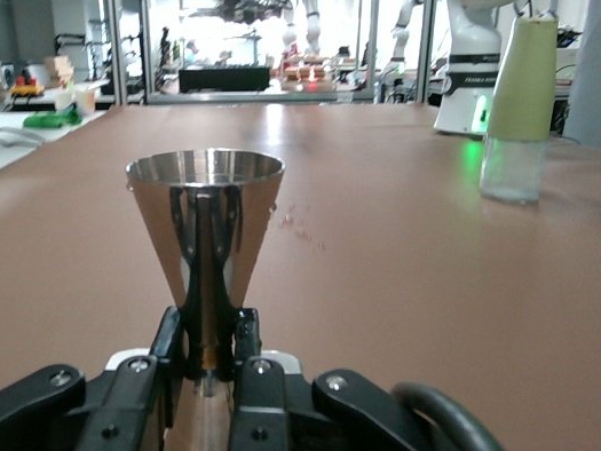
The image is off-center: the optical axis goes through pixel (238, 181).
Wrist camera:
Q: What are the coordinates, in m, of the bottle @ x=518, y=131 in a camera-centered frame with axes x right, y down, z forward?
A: (0.360, -0.065, 0.567)
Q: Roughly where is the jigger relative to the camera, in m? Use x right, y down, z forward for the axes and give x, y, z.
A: (-0.008, 0.005, 0.114)
